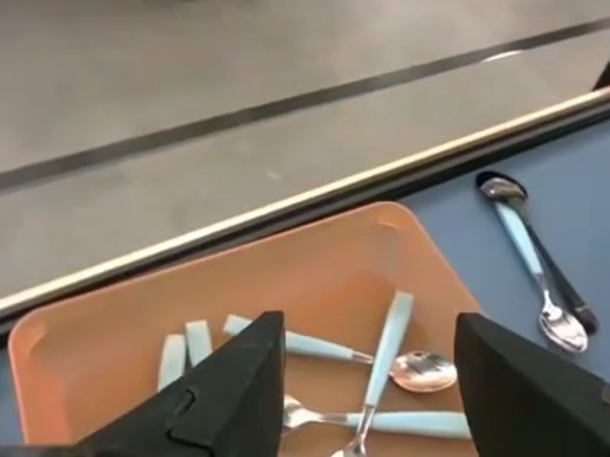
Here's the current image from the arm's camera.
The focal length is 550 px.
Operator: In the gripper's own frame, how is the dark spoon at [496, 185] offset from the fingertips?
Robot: The TCP reaches the dark spoon at [496, 185] after a tool-frame translation of 139 millimetres to the right, 61 millimetres down and 367 millimetres forward.
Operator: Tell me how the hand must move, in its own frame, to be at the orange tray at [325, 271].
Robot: The TCP reaches the orange tray at [325, 271] after a tool-frame translation of 10 millimetres to the left, 102 millimetres down and 273 millimetres forward.
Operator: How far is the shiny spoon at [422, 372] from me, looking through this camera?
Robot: Seen from the camera, the shiny spoon at [422, 372] lies at a depth of 355 millimetres.
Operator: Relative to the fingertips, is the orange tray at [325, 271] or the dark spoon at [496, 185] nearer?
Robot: Of the orange tray at [325, 271] and the dark spoon at [496, 185], the one the claw is nearest to is the orange tray.
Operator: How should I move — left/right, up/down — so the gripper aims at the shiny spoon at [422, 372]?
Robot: You point straight at the shiny spoon at [422, 372] after moving 53 millimetres to the right and 146 millimetres down.
